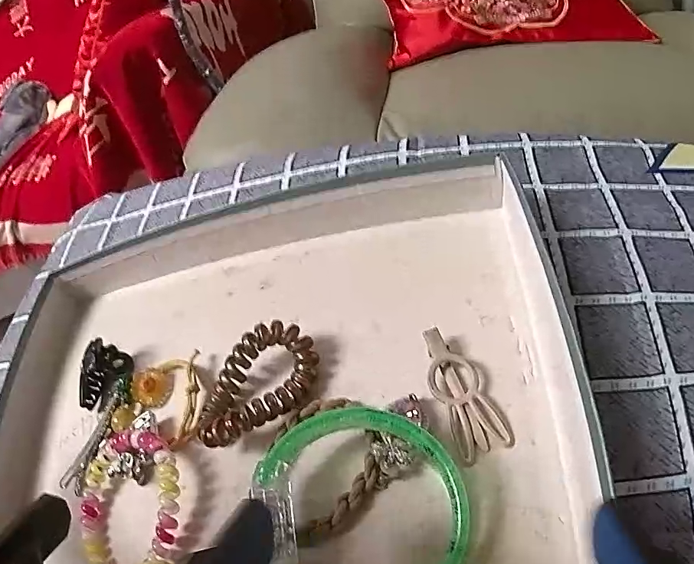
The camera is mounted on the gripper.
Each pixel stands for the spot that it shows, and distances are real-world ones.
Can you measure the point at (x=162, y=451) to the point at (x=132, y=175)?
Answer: ~738 millimeters
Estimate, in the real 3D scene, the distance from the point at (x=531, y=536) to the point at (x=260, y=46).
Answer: ~1184 millimeters
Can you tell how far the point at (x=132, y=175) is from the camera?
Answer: ~785 millimeters
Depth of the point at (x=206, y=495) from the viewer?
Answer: ~174 millimeters
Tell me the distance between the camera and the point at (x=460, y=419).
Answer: ~165 millimeters
